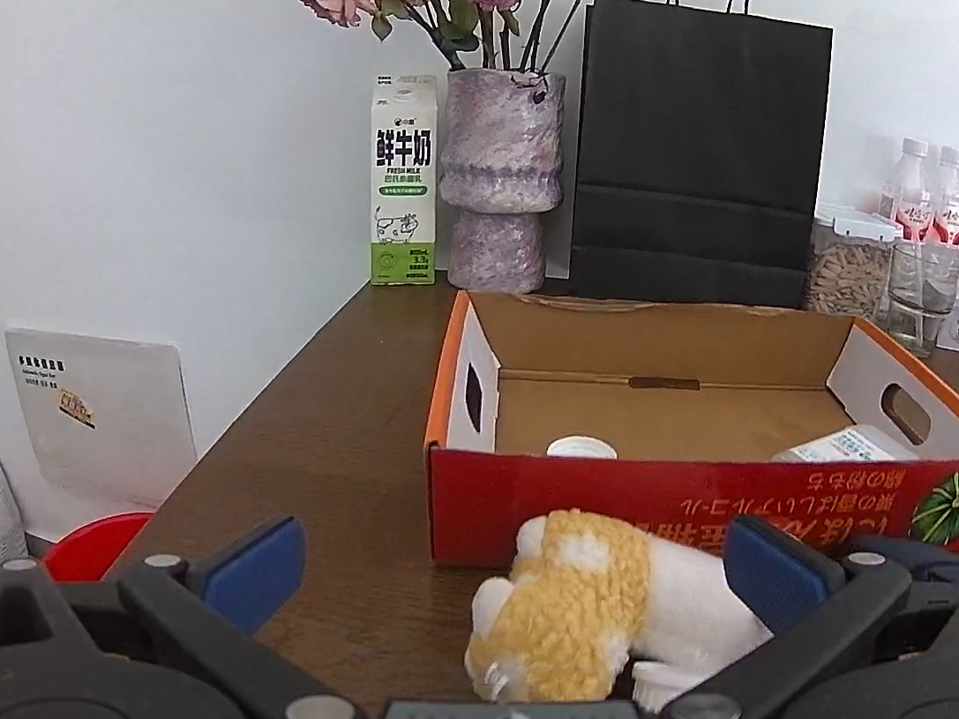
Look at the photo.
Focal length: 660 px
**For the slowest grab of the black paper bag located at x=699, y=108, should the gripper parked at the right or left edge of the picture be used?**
Left.

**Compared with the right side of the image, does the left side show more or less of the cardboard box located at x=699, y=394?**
Less.

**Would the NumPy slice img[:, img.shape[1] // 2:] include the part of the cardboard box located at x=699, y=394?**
Yes.

